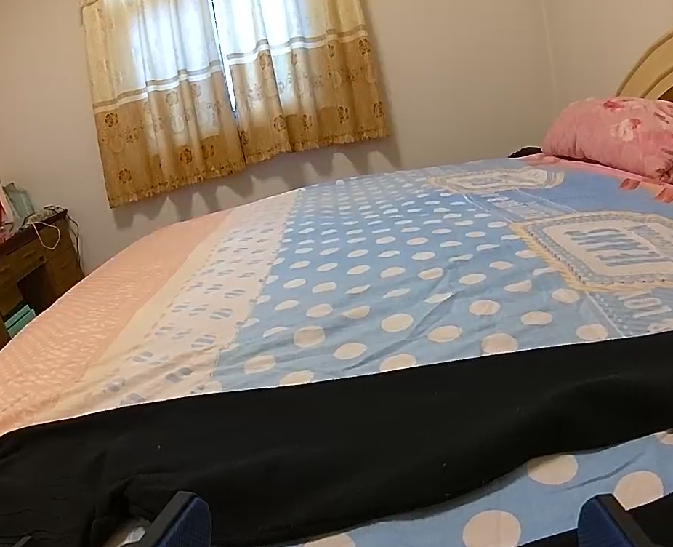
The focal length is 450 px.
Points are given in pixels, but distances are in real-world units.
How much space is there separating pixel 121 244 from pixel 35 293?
593 mm

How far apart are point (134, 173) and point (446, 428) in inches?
95.68

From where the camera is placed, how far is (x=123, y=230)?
243.4 centimetres

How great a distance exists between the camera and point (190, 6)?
203.1 centimetres

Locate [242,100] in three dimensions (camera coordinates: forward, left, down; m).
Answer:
(2.183, 0.499, -0.912)

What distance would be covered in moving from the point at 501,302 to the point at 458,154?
2.037m

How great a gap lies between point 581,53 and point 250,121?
1673mm

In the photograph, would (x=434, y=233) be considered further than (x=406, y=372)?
Yes

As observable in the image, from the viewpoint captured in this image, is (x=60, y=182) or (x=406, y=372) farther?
(x=60, y=182)

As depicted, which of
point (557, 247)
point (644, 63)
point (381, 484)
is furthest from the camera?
point (644, 63)

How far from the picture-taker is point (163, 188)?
230.8 cm

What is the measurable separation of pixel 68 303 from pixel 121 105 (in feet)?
5.751

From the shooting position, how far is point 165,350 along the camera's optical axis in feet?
1.671

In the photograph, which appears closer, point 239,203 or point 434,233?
point 434,233

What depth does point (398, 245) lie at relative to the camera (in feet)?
2.255

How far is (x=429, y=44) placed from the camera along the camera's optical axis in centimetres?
212.4

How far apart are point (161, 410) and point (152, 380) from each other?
0.250ft

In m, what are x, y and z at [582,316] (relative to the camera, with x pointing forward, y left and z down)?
(0.381, -0.233, 0.034)

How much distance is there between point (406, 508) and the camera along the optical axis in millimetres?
224

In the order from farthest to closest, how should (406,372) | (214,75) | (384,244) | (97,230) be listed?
1. (97,230)
2. (214,75)
3. (384,244)
4. (406,372)

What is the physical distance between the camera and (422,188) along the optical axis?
3.708 ft

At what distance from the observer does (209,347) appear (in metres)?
0.489

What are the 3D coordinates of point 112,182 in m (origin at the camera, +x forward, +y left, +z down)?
(2.288, 1.268, -0.568)
